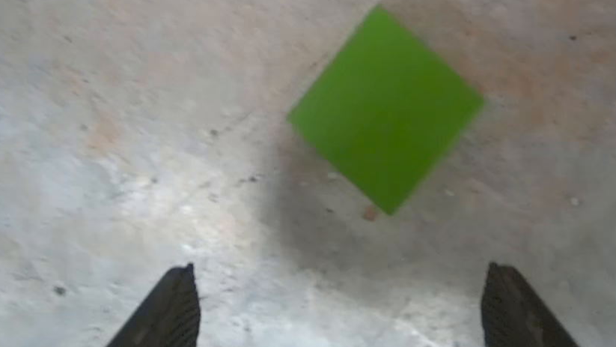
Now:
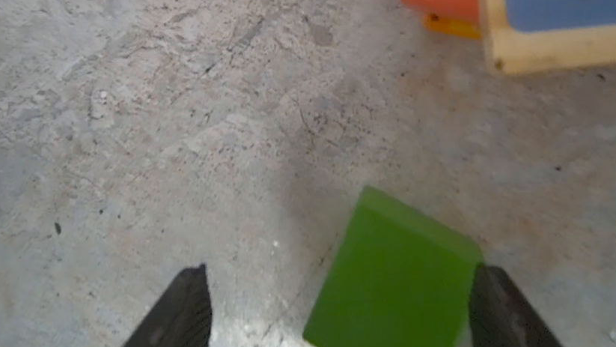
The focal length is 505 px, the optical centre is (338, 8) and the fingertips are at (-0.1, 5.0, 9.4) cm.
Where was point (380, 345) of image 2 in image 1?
[360, 150]
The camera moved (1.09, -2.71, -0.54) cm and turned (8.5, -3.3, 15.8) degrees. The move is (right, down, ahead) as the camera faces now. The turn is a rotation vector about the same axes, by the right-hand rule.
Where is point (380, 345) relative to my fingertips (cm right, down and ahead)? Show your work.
Match in image 1: (360, 150)
Lens distortion: small, but non-square pixels can throw off triangulation
Depth ≈ 10.3 cm
Right of the camera ≈ 0.9 cm
Down from the camera ≈ 6.4 cm
From the fingertips = (right, down, depth) − fingertips = (0.9, 6.4, 10.3) − (-0.1, 5.0, 9.4) = (1.0, 1.4, 0.9) cm
Between the fingers? maybe
